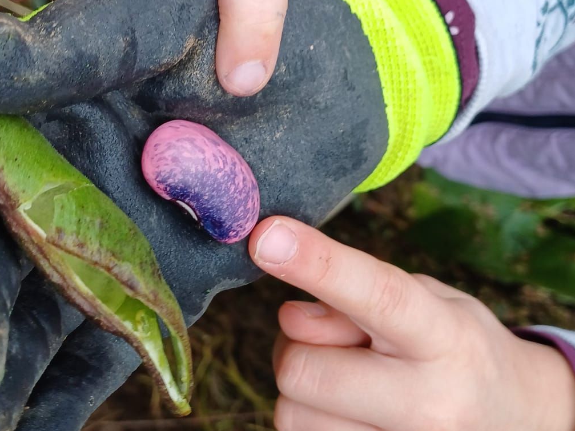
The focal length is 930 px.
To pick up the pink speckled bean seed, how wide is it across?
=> Maybe 0.015 m.
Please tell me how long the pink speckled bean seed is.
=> I'd put the pink speckled bean seed at 0.026 m.
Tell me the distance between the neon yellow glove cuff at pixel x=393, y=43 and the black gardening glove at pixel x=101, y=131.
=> It's about 0.071 m.
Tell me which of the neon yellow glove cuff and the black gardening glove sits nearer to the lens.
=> The black gardening glove is closer to the camera.
